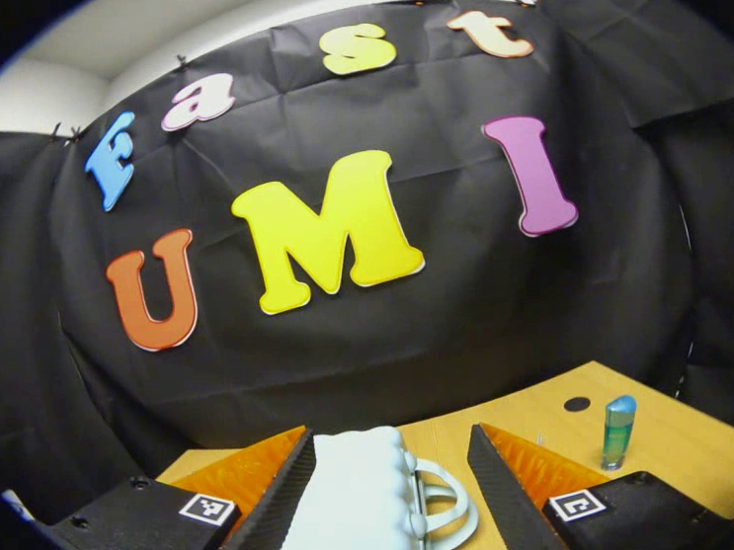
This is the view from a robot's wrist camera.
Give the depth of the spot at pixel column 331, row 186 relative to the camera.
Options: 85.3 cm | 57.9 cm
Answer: 57.9 cm
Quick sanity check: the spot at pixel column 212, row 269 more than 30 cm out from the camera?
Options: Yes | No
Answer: Yes
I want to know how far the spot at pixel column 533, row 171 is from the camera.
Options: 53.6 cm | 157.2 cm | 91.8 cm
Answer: 53.6 cm
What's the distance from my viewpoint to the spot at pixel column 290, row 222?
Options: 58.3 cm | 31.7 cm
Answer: 58.3 cm
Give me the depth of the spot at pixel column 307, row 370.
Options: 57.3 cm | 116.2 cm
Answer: 57.3 cm
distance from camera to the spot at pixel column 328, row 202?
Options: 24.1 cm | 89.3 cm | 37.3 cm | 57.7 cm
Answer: 57.7 cm
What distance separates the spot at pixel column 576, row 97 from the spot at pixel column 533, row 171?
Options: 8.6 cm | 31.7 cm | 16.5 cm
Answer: 31.7 cm
